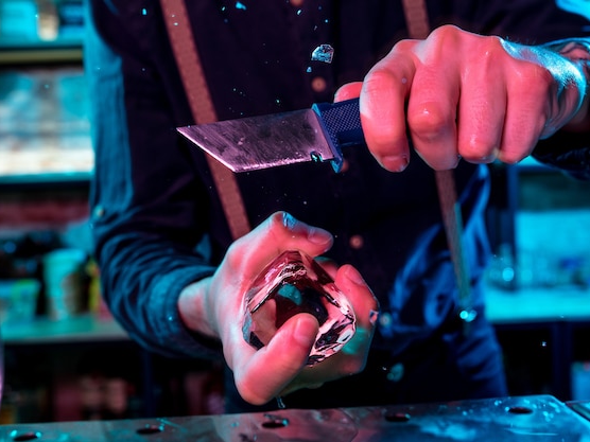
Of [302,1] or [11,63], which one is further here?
[11,63]

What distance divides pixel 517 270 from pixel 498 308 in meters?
0.25

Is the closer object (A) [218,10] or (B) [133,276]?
(A) [218,10]

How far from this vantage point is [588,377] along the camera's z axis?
57.3 inches

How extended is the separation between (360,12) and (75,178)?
1197mm

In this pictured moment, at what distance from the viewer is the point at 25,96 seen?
1.68 meters

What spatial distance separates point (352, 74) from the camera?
365 millimetres

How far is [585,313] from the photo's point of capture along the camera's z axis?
1.43 m

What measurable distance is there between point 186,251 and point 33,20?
1.27m

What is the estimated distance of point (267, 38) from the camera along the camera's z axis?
13.5 inches

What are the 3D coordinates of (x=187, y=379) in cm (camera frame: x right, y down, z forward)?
(-26, 39, 155)

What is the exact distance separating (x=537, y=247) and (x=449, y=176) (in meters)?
1.41

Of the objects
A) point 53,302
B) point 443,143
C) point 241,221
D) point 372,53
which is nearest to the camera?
point 443,143

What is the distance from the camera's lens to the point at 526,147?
1.06ft

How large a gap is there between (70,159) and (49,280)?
0.32 metres

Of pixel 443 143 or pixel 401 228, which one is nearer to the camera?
pixel 443 143

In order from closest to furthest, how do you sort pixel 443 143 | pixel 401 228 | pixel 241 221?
1. pixel 443 143
2. pixel 241 221
3. pixel 401 228

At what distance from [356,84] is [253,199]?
0.27 feet

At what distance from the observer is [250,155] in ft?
1.02

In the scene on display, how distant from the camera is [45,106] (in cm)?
168

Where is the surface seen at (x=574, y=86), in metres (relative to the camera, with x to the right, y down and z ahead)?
(0.17, -0.08, 0.38)

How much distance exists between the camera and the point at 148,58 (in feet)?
1.79

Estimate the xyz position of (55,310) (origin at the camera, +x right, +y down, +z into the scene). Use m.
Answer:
(-0.60, 0.22, 1.59)
